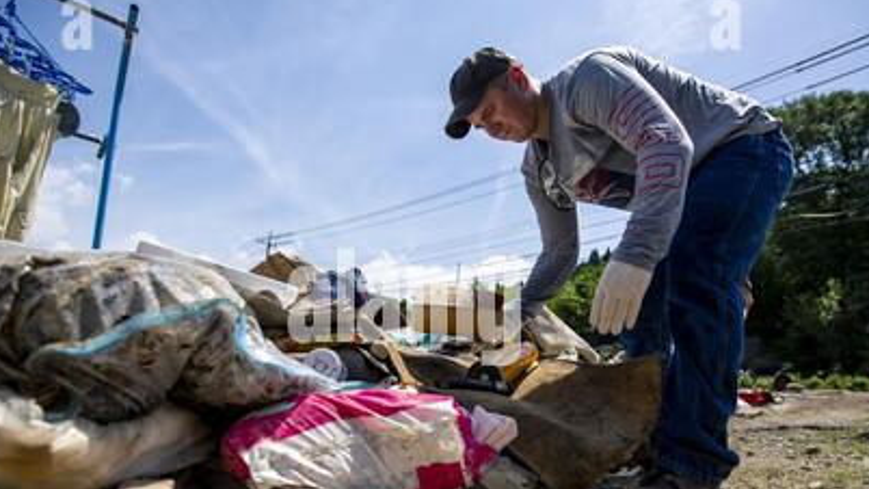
depth of the pink plastic bag at (368, 446)
1.57 meters
Is the gap between the camera and the black baseball cap at (474, 85) smaller than 4 meters? Yes or no?
yes
what is distance of the man in gray shirt at (666, 239) to the camera
1.68 meters
Which object, point (362, 360) or the blue jeans at (707, 301), has more distance to the camera?
point (362, 360)
What's the z-distance of the white work glove at (619, 297) from the camera?
1.74 meters
Tell me how far into the scene point (357, 403) sits, measured from the camera.
1.61 meters
